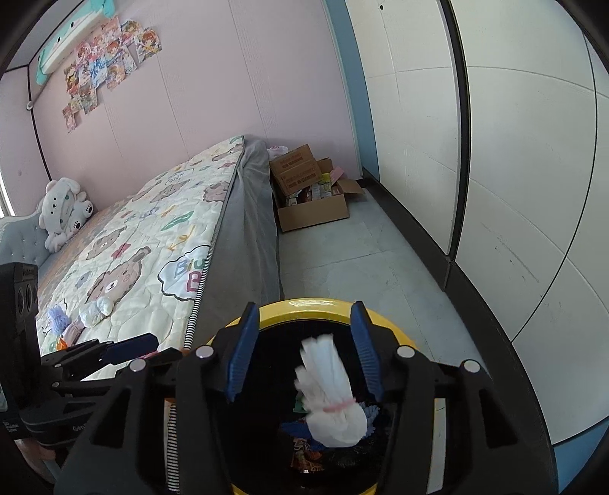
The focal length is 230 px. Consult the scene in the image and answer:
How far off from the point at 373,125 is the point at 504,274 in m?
1.012

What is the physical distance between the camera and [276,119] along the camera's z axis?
1423 millimetres

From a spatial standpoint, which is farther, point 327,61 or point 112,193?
point 112,193

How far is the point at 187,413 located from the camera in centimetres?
4.4

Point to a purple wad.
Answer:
(57, 316)

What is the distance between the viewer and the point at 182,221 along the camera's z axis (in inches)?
21.78

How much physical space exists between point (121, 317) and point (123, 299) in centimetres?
5.1

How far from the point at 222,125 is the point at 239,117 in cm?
13.5

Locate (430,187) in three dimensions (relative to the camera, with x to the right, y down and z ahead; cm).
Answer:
(45.9, -22.0, 75.9)

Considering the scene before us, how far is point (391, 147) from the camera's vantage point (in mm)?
1001

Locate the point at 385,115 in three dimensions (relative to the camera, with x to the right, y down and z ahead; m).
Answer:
(0.370, -0.615, 0.925)

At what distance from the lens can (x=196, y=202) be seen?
641 mm

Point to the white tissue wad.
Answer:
(333,400)

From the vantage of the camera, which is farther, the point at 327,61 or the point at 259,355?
the point at 327,61

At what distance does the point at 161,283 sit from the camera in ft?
1.149

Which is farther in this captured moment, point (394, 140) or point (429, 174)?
point (394, 140)

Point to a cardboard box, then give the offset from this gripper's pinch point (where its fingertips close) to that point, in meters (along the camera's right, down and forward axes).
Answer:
(313,205), offset (0.041, -0.289, 1.289)

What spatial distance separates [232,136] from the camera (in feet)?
4.776

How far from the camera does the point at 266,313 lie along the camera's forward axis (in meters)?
0.291

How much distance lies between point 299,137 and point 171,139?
0.956 meters
